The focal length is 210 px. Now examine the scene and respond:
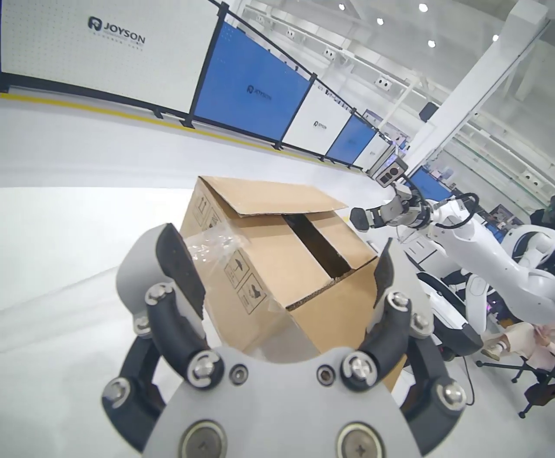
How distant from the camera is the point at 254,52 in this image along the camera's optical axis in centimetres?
211.0

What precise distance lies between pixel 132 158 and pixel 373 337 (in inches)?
75.08

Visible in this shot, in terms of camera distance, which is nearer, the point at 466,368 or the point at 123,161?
the point at 123,161

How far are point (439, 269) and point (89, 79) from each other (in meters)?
4.146

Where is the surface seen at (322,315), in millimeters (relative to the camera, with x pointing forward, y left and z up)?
(231, -44, -98)

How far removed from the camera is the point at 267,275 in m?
0.240

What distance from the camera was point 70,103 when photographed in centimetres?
152.3

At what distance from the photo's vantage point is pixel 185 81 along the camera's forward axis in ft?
6.406

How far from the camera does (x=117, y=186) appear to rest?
1249 millimetres

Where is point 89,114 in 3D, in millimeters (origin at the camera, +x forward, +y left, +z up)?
(1555, 1565, 921)

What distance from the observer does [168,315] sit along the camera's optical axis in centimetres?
6.9

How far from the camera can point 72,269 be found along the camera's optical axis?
27.8 centimetres

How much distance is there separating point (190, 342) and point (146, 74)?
2.486 meters

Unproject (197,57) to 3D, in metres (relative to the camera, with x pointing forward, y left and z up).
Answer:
(1.862, 0.810, 1.620)

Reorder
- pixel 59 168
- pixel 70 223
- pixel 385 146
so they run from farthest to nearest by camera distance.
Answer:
1. pixel 385 146
2. pixel 59 168
3. pixel 70 223

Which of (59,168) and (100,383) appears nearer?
(100,383)

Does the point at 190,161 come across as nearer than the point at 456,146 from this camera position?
Yes

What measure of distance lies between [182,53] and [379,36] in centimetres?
656.4

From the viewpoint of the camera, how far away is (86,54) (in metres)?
1.413

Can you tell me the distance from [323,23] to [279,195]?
26.506ft

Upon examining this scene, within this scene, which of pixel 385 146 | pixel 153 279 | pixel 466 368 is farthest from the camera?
pixel 385 146

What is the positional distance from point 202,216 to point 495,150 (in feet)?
25.483

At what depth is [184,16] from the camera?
1.582m
